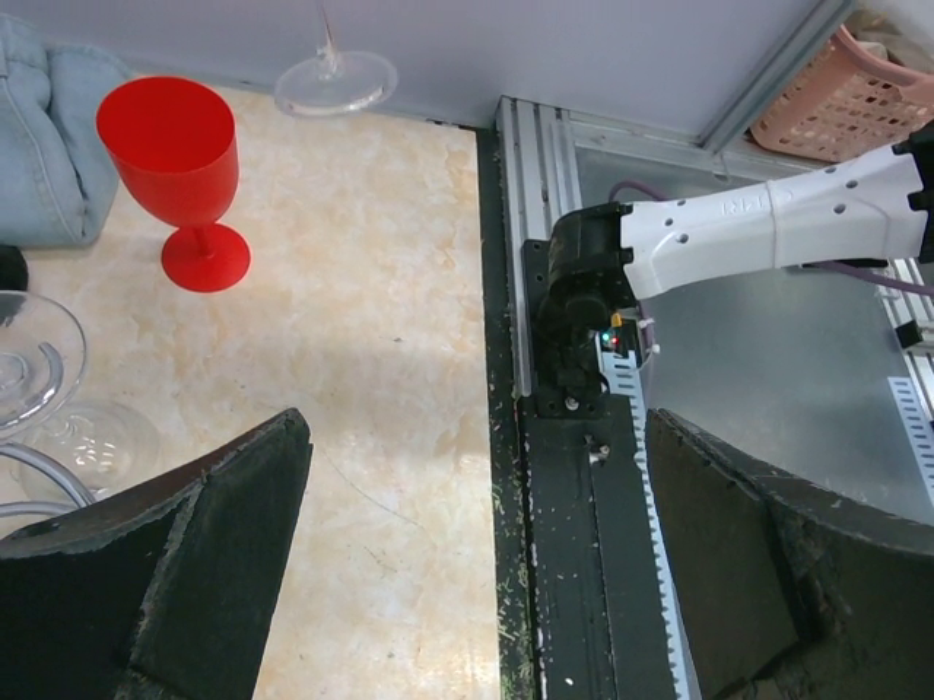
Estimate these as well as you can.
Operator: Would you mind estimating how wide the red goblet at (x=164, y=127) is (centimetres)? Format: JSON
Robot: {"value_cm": 7.5}
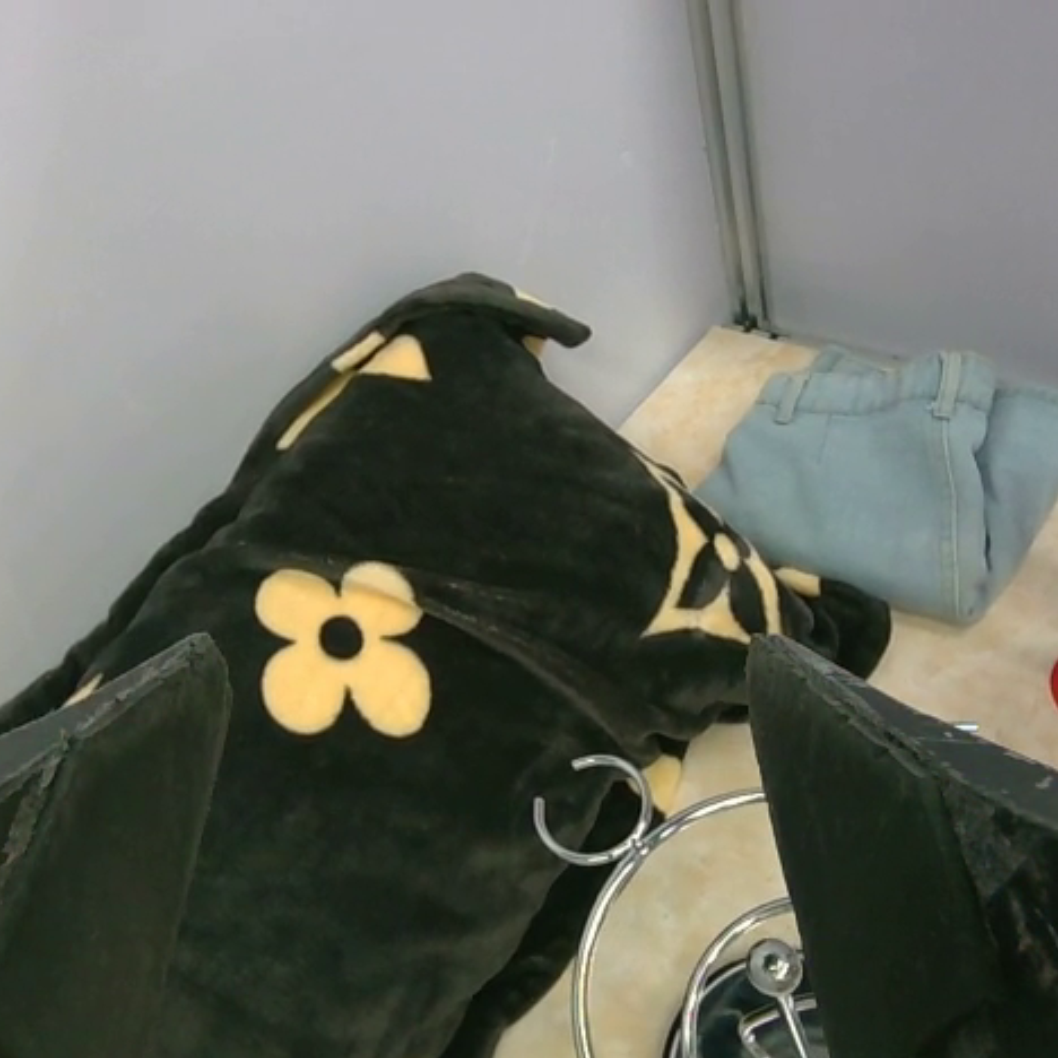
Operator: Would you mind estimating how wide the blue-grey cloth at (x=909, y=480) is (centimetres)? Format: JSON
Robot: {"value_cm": 23.6}
